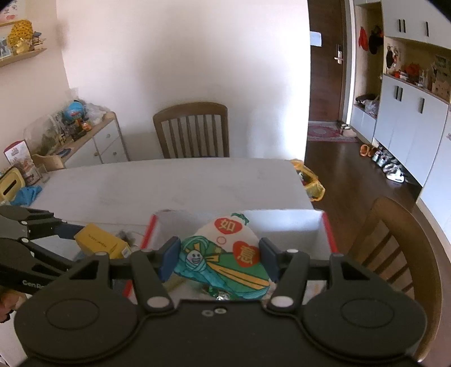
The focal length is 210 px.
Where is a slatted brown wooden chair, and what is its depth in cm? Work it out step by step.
Position in the image: (192, 130)
Edges: (155, 131), (228, 129)
Apparent size = √((228 - 155)² + (131 - 129)²) = 73 px
Real size ≈ 44.1 cm
Distance = focal length · real size / apparent size = 210 · 44.1 / 73 = 126.9 cm
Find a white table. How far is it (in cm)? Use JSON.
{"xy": [175, 183], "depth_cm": 58.3}
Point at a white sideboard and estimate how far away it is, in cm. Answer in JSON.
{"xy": [96, 141], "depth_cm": 105.8}
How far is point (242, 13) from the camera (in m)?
0.838
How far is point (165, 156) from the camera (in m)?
1.317
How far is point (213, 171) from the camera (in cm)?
61.2
